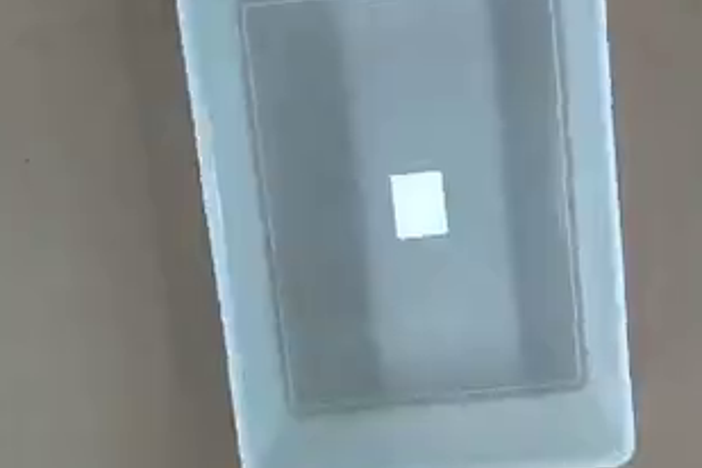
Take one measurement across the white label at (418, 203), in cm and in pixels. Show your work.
True size ≈ 4.6 cm
Endpoints: (415, 172), (422, 238)
Size in pixels = √((422 − 415)² + (238 − 172)²) = 66 px
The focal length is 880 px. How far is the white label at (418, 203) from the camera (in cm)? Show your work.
Distance = focal length × true size / size in pixels = 880 × 4.6 / 66 = 61.3 cm
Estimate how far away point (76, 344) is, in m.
0.63
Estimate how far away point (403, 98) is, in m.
0.60
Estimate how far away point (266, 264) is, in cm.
61.4
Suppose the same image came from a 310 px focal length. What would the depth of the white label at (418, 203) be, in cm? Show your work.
Distance = focal length × true size / size in pixels = 310 × 4.6 / 66 = 21.6 cm
